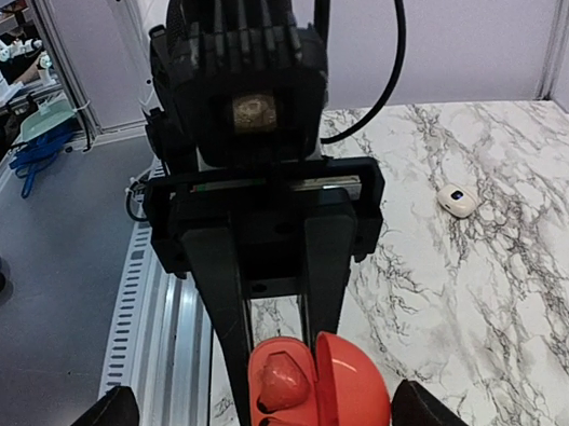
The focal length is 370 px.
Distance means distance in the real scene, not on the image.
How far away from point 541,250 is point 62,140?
2.901ft

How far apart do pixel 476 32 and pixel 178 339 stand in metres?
0.75

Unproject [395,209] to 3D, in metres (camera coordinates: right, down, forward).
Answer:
(0.148, -0.005, 0.483)

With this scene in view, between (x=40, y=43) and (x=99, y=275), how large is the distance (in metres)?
0.89

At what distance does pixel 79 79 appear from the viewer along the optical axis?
2.063 ft

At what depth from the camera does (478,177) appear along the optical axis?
512 millimetres

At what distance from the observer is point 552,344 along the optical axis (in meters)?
0.32

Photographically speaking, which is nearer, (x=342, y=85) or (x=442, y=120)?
(x=442, y=120)

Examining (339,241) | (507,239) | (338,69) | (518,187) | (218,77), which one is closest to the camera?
(218,77)

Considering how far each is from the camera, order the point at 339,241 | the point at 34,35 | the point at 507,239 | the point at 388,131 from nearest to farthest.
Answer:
the point at 339,241 → the point at 507,239 → the point at 388,131 → the point at 34,35

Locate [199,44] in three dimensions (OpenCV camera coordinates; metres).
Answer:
(-0.018, -0.036, 0.073)

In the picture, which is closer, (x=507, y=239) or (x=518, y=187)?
(x=507, y=239)

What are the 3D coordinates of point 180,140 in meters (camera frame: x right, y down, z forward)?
(-0.133, -0.093, 0.461)

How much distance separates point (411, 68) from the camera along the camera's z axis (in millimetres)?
676

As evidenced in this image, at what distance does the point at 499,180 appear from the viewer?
0.50 metres

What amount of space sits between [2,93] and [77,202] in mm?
796

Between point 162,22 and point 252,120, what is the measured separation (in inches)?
8.53

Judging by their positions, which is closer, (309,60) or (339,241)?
(309,60)

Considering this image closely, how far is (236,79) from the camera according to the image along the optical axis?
0.07 meters

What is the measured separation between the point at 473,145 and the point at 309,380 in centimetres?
57.9

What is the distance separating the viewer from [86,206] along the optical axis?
0.56 m

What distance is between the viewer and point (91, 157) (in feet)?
2.15

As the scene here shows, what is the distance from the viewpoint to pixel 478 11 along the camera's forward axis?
0.59 metres
